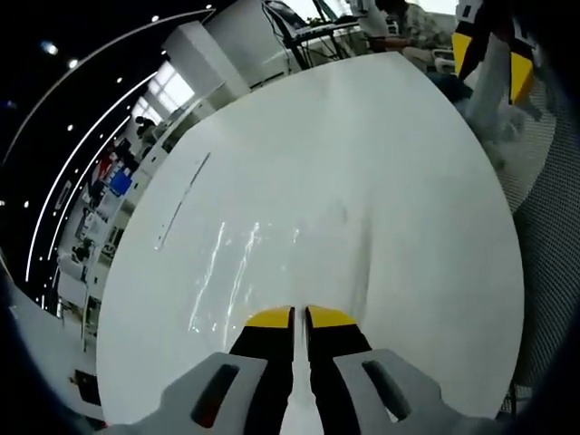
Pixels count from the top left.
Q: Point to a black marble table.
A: black marble table not found
Q: 0.94 m — is pixel (207, 146) closer than that to the camera? True or false?
A: true
Q: What distance is pixel (314, 329) from the camera at?
A: 0.079 m
Q: What's the distance to the white table at (408, 181) from the camera position?
A: 0.180 m
